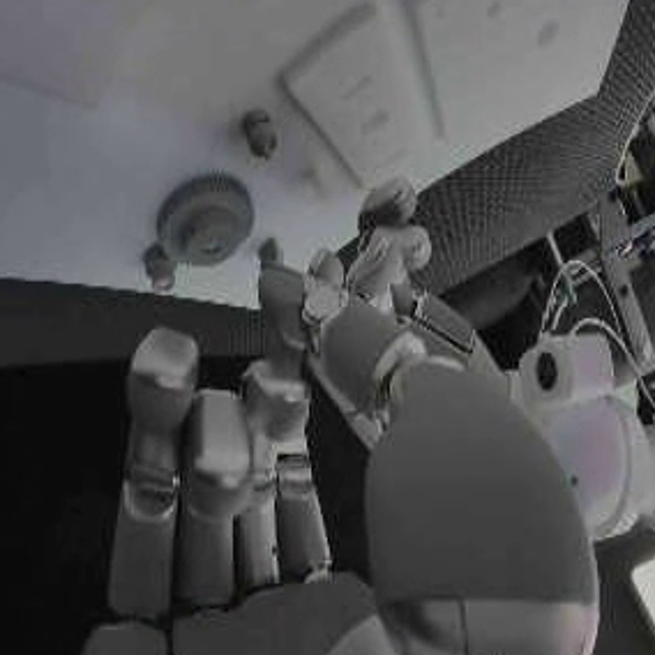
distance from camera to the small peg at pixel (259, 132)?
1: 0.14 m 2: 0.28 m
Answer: 1
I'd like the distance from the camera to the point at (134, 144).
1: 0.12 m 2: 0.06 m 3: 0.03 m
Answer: 1
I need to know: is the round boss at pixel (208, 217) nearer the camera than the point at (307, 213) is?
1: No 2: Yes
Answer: 2
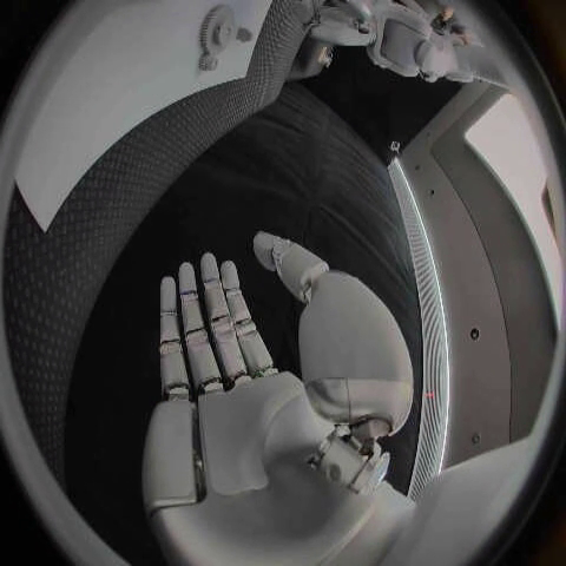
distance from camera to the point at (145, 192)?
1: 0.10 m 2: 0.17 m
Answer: 2
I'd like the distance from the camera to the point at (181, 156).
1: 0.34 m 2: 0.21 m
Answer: 2
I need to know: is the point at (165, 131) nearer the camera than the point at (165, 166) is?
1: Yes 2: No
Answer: 1
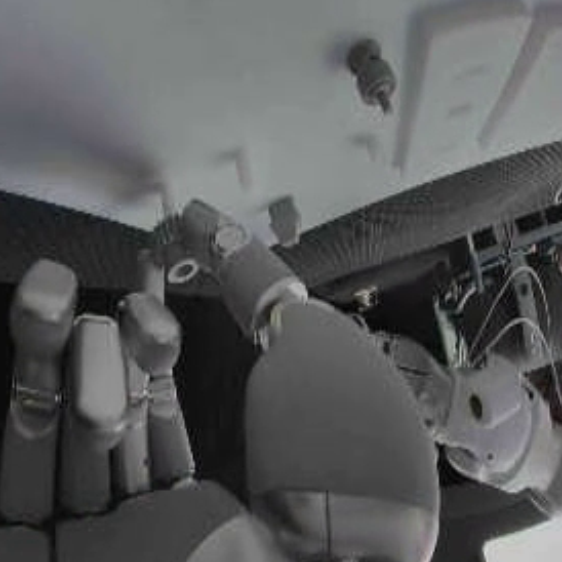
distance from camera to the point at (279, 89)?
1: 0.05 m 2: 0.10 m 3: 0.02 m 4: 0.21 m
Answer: 2
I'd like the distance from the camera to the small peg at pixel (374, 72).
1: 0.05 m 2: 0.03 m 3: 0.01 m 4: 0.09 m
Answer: 4
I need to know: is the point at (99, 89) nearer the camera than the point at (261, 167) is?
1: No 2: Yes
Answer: 2
